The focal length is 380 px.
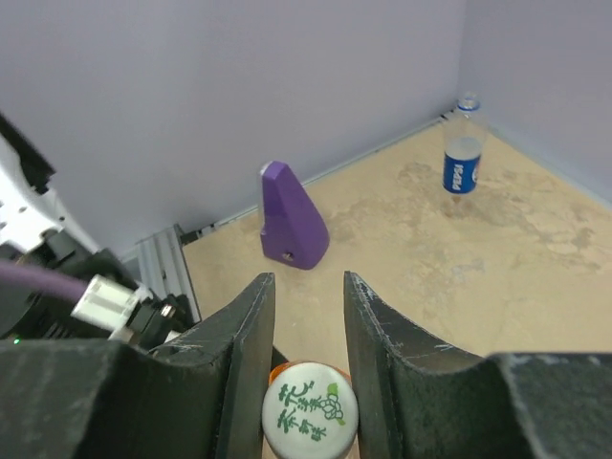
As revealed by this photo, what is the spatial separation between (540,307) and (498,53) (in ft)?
1.677

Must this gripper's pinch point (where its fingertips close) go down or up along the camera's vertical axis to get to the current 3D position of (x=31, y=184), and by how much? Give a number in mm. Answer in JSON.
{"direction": "up", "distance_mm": 75}

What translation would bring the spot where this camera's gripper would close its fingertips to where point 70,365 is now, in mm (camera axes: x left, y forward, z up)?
(21, -116, 6)

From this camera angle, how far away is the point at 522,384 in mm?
33

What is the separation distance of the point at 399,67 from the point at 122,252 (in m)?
0.718

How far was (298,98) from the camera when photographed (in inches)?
29.50

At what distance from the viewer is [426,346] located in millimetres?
76

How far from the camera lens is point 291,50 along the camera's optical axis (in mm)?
679

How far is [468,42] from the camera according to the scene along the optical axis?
0.810 m

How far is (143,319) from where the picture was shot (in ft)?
0.449

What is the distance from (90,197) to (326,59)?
51.8cm

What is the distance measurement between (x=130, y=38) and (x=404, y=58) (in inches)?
20.75

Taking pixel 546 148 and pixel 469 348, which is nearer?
pixel 469 348

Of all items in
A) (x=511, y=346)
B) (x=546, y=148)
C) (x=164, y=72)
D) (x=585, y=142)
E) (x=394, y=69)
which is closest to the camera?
(x=511, y=346)

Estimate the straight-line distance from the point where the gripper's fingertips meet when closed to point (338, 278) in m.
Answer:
0.514

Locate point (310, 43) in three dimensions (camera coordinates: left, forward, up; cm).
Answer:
(0.6, 68.6, 35.2)

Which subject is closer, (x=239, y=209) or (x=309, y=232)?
(x=309, y=232)

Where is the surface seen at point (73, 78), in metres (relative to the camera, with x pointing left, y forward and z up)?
(0.367, 0.567, 0.239)

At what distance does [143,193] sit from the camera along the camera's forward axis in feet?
2.435

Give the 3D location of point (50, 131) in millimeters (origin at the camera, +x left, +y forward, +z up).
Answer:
(426, 601, 168)

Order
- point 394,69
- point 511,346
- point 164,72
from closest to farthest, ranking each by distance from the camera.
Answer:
point 511,346, point 164,72, point 394,69

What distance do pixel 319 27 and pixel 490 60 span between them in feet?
1.215

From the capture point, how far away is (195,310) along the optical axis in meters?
0.676

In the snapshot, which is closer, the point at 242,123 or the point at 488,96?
the point at 242,123

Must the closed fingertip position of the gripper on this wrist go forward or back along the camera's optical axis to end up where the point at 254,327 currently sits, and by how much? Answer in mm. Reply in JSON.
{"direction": "back", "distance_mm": 59}

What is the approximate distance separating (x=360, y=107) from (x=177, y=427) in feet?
2.814

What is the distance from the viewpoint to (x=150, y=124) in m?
0.660
